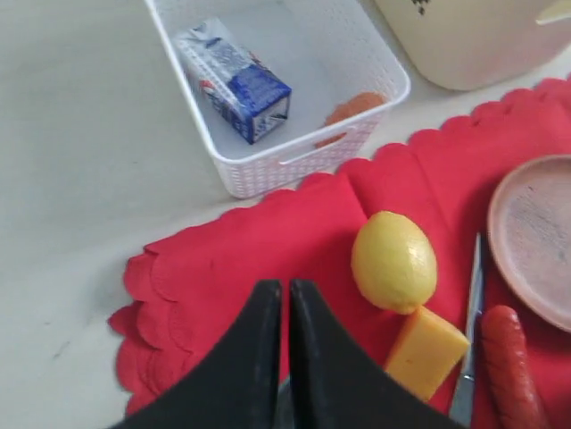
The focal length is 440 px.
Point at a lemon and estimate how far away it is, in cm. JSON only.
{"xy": [393, 258], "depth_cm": 29.0}
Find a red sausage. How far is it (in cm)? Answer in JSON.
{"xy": [518, 401], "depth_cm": 28.7}
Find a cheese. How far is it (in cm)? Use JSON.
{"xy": [429, 348], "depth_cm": 28.5}
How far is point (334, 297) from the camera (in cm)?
32.9
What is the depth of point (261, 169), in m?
0.310
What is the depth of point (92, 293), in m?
0.327
